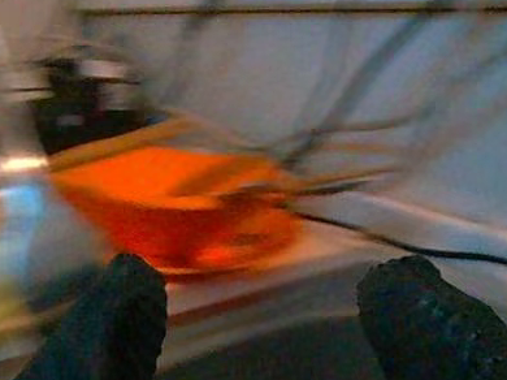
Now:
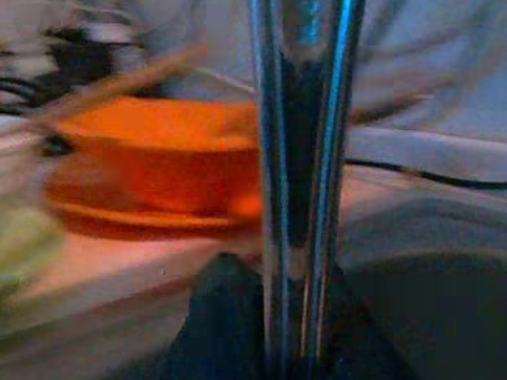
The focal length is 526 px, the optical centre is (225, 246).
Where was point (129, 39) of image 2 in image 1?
[121, 77]
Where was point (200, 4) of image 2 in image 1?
[192, 53]
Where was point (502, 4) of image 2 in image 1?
[452, 96]
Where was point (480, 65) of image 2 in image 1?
[431, 146]
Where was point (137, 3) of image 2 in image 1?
[133, 43]
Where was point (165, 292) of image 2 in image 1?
hidden
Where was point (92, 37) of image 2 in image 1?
[87, 71]
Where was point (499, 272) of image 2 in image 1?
hidden
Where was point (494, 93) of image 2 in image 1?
[442, 172]
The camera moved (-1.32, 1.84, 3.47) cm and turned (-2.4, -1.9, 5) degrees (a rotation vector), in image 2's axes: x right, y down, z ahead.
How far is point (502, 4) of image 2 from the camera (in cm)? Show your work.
Match in image 1: (452, 96)
Lens distortion: small
With the camera's turn undone = (452, 96) rotated by (2.4, 1.9, -5) degrees = (461, 49)
Shift in y = 49 - 4 = 45 px
Pixels from centre = 49 - 246 = -197 px
Depth = (focal length * move down - pixels from centre * move ahead) / shift = (526 * 1.84 - (-197) * 3.47) / 45 = (967.84 - (-683.59)) / 45 = 1651.43 / 45 = 36.7 cm
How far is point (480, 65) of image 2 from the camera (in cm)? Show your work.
Match in image 1: (431, 146)
Lens distortion: small
With the camera's turn undone = (431, 146) rotated by (2.4, 1.9, -5) degrees = (443, 103)
Shift in y = 103 - 65 = 38 px
Pixels from centre = 103 - 246 = -143 px
Depth = (focal length * move down - pixels from centre * move ahead) / shift = (526 * 1.84 - (-143) * 3.47) / 38 = (967.84 - (-496.21)) / 38 = 1464.05 / 38 = 38.5 cm
